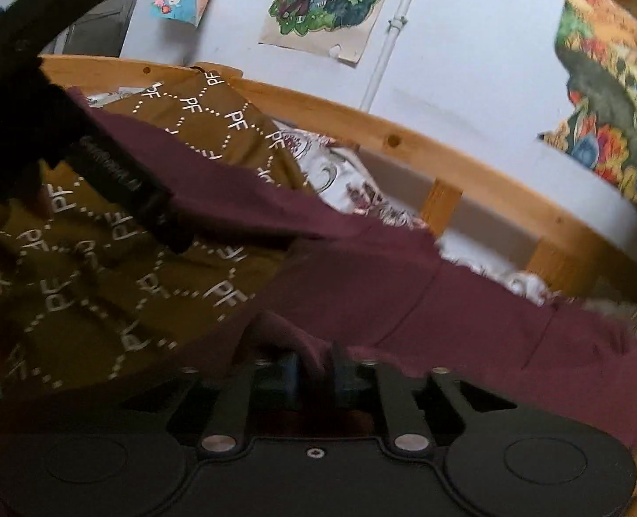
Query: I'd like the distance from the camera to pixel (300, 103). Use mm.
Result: Depth: 548 millimetres.
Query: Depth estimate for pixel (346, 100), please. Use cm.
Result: About 57.2 centimetres from the camera.
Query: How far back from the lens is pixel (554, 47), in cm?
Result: Around 35.8 centimetres.
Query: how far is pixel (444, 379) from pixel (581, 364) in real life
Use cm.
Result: About 25.4 centimetres, straight-line.
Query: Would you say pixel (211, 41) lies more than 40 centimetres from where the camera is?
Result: Yes.
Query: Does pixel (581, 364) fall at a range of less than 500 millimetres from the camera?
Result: Yes.
